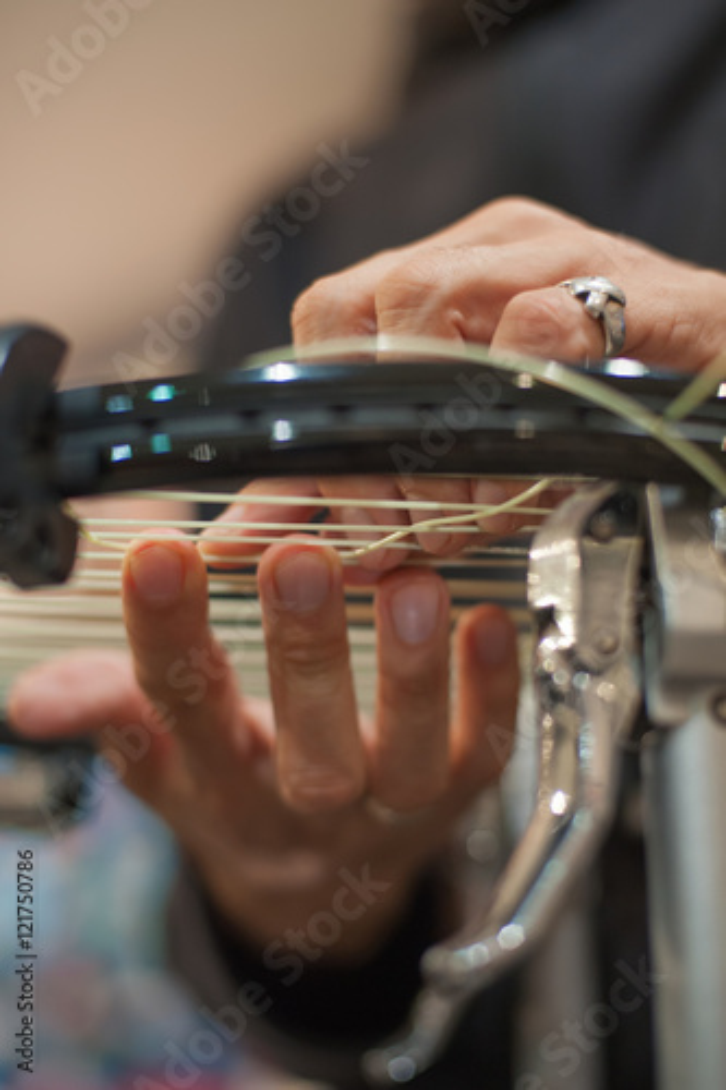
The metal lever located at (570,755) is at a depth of 340 millimetres.
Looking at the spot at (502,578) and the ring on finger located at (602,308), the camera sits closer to the ring on finger located at (602,308).
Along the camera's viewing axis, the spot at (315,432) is 321 millimetres out.
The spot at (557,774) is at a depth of 341 millimetres.
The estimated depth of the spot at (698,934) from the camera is 335 millimetres.
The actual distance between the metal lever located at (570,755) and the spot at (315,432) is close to 91 millimetres.
